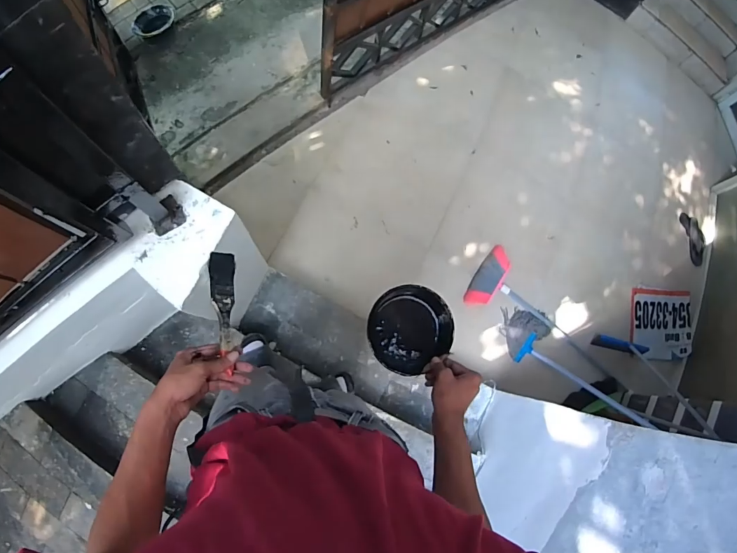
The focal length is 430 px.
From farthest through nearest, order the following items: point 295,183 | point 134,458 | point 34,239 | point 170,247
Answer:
point 295,183, point 170,247, point 34,239, point 134,458

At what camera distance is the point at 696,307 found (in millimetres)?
2014

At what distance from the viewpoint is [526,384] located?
5.885ft

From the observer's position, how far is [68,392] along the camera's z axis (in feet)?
3.80

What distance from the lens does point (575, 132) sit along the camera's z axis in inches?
82.87

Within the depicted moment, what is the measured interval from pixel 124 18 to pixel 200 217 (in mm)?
2275

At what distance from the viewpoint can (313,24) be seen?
6.956 ft

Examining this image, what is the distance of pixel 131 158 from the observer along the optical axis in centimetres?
66.8

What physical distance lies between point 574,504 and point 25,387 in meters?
1.58

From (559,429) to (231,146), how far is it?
1.81 m

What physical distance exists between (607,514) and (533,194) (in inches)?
61.68

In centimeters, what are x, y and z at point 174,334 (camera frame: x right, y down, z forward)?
(-66.2, 21.2, 138.3)

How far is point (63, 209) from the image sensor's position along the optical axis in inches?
22.64

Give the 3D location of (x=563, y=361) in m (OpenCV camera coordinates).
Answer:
(0.943, 0.417, 1.896)

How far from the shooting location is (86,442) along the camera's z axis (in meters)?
1.06

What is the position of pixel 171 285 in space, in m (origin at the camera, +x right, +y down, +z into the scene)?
(-0.409, 0.025, 0.839)

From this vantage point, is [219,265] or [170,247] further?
[170,247]

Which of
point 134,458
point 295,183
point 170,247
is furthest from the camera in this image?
point 295,183

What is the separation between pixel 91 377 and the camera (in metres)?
1.19

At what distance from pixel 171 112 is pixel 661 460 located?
2422 mm

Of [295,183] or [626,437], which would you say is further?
[295,183]

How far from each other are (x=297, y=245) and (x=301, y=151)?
1.454 ft
